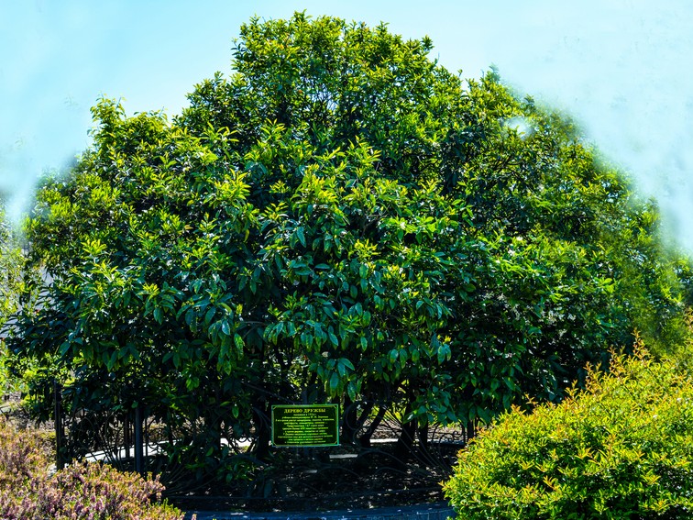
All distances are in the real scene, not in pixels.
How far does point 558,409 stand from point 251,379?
3022 mm

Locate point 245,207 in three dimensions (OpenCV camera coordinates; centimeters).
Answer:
(-89, -46, 644)

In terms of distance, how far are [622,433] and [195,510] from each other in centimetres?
428

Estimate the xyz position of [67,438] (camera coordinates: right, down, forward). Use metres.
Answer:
(-3.14, 2.01, 8.19)

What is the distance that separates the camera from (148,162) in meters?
7.72

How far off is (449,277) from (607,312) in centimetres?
173

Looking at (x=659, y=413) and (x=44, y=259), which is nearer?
(x=659, y=413)

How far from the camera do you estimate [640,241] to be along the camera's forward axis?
26.8ft

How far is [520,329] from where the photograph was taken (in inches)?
278

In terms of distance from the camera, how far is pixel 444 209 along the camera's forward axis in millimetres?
7151

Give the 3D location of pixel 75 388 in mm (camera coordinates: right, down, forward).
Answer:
(-2898, 1373, 7799)

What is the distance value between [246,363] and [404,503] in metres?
2.20

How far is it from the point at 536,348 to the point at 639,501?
3541 millimetres

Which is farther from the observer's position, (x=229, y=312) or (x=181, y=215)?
(x=181, y=215)

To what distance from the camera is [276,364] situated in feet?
26.9

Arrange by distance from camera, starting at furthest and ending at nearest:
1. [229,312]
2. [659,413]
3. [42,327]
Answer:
[42,327] > [229,312] > [659,413]

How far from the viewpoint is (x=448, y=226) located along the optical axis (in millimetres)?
7097

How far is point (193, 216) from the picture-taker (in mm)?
7480

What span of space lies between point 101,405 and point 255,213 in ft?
9.39

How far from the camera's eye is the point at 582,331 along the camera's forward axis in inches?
294

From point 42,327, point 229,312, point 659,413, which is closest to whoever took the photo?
point 659,413

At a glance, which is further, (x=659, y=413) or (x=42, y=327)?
(x=42, y=327)

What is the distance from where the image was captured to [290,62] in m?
7.86
